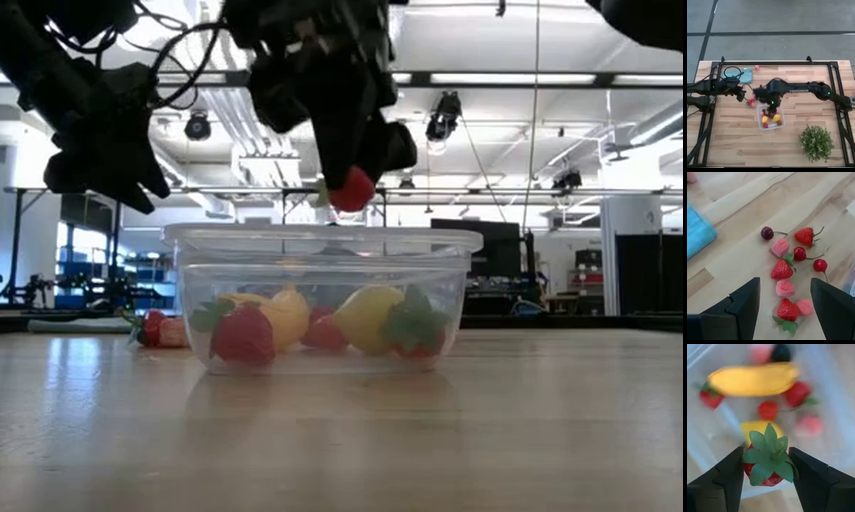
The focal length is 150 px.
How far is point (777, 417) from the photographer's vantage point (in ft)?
0.703

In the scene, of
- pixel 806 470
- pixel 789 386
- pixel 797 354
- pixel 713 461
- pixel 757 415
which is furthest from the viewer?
pixel 713 461

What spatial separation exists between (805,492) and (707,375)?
195 mm

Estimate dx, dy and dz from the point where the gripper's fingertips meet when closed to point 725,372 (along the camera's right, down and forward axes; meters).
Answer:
(-0.050, -0.081, 0.055)

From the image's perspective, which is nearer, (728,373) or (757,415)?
(728,373)

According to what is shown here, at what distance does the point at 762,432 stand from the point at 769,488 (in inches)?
5.11

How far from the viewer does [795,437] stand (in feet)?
0.732

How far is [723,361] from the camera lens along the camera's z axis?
195 millimetres

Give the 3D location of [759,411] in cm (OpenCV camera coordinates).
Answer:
(-1.4, -2.0, 19.0)

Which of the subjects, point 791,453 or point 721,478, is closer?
point 721,478

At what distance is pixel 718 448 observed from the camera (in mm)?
250

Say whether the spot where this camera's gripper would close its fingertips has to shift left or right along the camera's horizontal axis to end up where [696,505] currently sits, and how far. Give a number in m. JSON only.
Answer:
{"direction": "left", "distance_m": 0.017}

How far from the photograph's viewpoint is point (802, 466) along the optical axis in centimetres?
8.6

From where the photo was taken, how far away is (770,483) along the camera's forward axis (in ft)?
0.278

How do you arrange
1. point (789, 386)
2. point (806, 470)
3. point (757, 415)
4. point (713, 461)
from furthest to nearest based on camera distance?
1. point (713, 461)
2. point (757, 415)
3. point (789, 386)
4. point (806, 470)

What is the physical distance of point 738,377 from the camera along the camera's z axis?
0.166 meters

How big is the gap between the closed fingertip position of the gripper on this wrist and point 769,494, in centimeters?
19.0

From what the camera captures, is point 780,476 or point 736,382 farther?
point 736,382

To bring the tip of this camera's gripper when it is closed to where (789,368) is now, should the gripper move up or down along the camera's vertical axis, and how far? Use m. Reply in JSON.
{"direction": "up", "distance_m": 0.077}

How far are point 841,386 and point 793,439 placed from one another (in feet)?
0.298

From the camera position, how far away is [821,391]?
194 mm

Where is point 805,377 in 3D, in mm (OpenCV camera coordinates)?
(42, -62, 190)

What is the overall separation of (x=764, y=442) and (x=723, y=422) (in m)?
0.153

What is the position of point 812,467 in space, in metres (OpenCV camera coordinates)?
(0.020, 0.019, 0.077)

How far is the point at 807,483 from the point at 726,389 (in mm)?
135

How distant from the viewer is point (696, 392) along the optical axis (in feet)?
0.712

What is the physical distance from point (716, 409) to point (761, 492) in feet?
0.547
